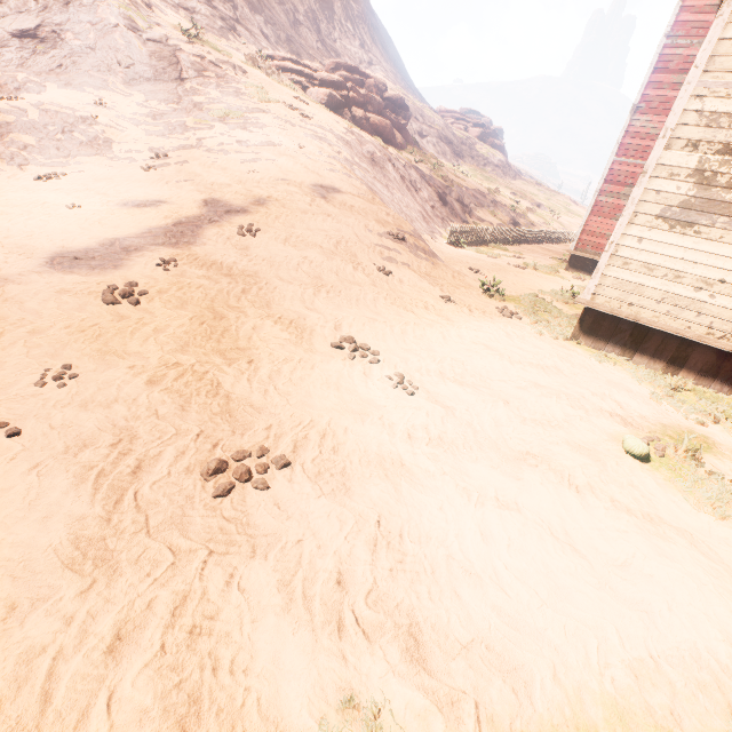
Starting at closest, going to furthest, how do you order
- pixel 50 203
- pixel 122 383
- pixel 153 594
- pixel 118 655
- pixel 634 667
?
pixel 118 655, pixel 153 594, pixel 634 667, pixel 122 383, pixel 50 203

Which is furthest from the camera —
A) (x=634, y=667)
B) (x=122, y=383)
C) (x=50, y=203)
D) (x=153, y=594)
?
(x=50, y=203)

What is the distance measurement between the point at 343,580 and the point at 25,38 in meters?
24.9

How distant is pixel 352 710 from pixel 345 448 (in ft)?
7.17

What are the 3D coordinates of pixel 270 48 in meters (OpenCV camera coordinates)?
(-7.81, -25.96, 29.94)

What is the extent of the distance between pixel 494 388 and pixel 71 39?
23.1 metres

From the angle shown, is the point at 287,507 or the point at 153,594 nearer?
the point at 153,594

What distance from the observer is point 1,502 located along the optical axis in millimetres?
2721

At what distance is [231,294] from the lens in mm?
6770

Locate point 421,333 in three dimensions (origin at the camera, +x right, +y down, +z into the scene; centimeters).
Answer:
(111, -65, 734)

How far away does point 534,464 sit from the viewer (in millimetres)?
4418

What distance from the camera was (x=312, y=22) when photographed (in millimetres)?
47219

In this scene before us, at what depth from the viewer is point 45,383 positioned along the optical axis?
3.89 metres

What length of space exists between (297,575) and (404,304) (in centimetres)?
669

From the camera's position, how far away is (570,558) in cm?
331

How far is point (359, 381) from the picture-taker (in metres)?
5.23

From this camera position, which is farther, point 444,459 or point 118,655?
point 444,459

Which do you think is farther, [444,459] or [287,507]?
[444,459]

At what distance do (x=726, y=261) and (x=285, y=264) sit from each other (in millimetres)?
8714

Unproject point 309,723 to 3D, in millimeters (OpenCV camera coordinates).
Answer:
(-307, 1940, 1986)

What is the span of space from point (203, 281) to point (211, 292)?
0.49 meters

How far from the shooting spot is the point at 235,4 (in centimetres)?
2919

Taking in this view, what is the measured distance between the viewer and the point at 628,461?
484 centimetres
